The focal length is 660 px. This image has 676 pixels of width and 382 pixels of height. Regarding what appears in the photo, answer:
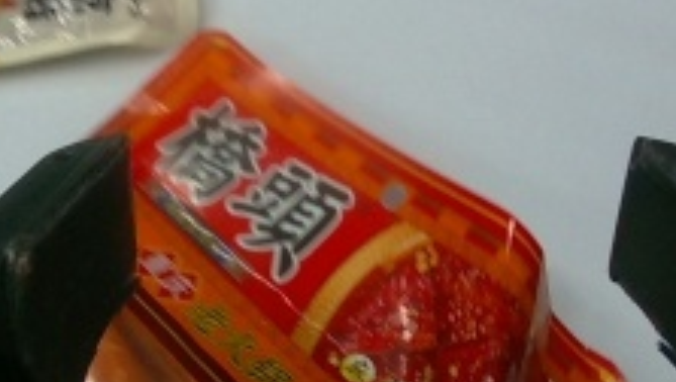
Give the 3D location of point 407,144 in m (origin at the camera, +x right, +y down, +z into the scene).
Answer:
(0.024, -0.017, 0.234)

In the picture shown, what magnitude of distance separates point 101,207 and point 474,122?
0.18 metres

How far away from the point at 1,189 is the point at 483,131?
0.554 ft

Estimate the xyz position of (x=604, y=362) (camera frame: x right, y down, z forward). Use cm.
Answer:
(6.8, 4.4, 17.6)

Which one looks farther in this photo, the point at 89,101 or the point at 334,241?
the point at 89,101

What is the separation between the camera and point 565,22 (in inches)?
10.99

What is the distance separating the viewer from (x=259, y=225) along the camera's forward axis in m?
0.19

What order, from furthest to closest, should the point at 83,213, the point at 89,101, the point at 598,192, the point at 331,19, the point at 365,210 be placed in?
the point at 331,19 > the point at 89,101 > the point at 598,192 > the point at 365,210 > the point at 83,213

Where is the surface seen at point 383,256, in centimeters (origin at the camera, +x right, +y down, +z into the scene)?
(1.2, 1.7, 18.0)

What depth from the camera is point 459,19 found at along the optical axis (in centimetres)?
28.1

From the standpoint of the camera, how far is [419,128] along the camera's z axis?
0.24m

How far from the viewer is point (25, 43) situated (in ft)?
0.81

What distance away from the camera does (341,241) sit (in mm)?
186

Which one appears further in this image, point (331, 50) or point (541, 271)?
point (331, 50)

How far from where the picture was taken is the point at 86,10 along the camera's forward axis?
256mm

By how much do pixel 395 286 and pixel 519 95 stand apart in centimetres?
11.1

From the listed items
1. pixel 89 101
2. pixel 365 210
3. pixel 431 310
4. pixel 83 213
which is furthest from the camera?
pixel 89 101

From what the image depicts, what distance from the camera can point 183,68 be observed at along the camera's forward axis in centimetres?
22.6

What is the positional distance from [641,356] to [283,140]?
0.388 ft

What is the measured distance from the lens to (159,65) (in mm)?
260

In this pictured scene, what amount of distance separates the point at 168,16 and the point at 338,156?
0.357ft

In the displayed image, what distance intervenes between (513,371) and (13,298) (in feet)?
0.41
